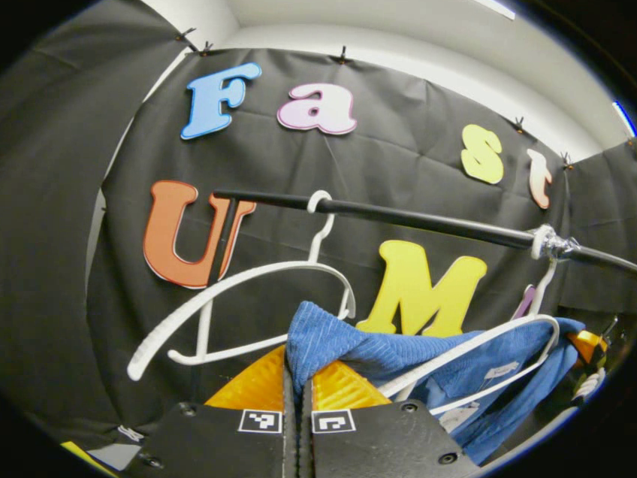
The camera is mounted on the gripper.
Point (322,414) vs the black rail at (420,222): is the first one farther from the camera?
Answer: no
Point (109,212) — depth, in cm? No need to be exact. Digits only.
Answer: 49
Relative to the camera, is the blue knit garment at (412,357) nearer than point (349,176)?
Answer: yes
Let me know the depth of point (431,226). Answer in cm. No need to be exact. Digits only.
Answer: 19
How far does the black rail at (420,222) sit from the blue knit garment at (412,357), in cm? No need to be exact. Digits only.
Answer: 12
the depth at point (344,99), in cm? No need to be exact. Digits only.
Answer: 60
